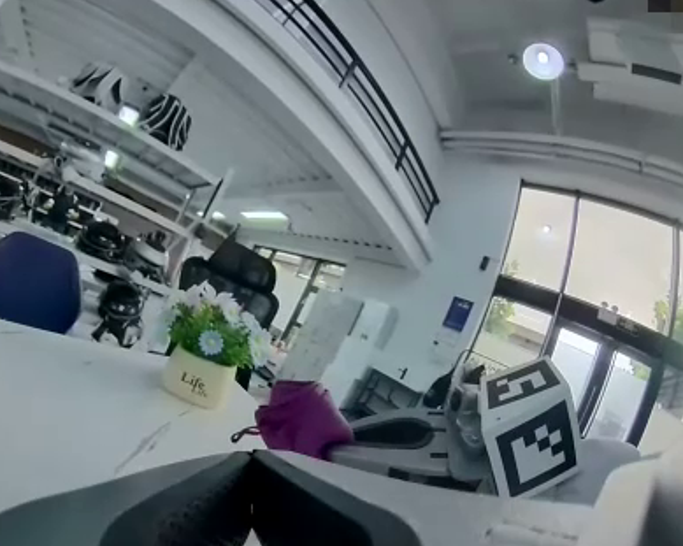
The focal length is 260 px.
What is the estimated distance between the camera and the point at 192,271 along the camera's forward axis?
38.04 inches

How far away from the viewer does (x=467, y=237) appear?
4002 mm

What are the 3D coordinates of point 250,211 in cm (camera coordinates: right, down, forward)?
(-147.4, -107.2, 428.5)

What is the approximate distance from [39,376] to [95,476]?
17.8cm

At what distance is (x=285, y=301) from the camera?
16.891ft

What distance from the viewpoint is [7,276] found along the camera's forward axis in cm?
42.4

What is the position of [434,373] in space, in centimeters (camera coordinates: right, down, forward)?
(126.5, 125.3, 343.3)

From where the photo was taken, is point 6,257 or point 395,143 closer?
point 6,257

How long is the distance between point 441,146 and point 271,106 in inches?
137.86

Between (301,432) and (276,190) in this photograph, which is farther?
(276,190)

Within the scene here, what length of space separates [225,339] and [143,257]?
153.2 cm

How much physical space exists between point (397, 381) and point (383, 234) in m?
1.931

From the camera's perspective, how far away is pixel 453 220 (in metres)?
4.196

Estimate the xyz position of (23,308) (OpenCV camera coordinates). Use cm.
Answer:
(-101.5, 7.0, 46.1)

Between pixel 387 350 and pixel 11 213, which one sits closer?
pixel 11 213

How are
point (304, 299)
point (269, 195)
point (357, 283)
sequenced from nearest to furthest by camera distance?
point (269, 195) → point (357, 283) → point (304, 299)

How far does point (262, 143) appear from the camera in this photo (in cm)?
285.7

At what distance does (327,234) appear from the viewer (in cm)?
490.7

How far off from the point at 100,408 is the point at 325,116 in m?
2.440

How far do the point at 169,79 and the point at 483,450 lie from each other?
3.269 m

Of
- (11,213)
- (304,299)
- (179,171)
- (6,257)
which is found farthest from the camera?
(304,299)

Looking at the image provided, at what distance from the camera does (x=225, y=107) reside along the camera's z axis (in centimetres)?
235.8

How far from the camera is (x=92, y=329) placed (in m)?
1.152
